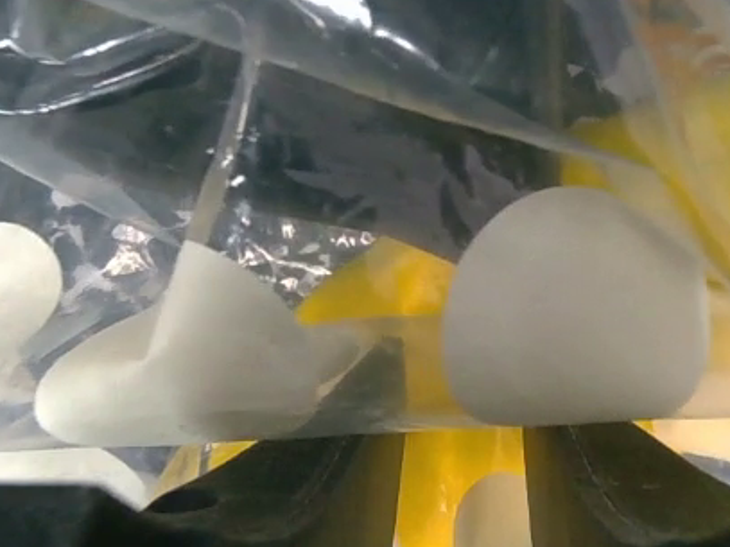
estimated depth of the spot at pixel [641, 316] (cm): 8.9
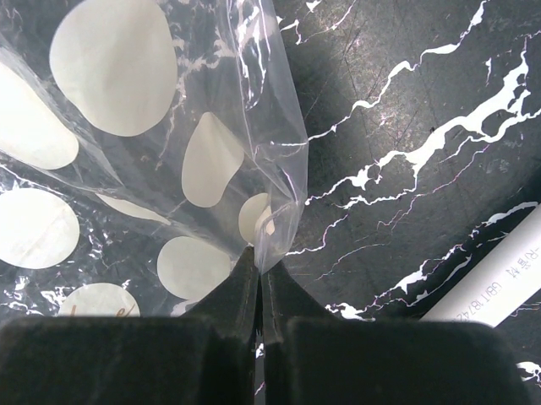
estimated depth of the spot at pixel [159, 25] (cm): 16.7
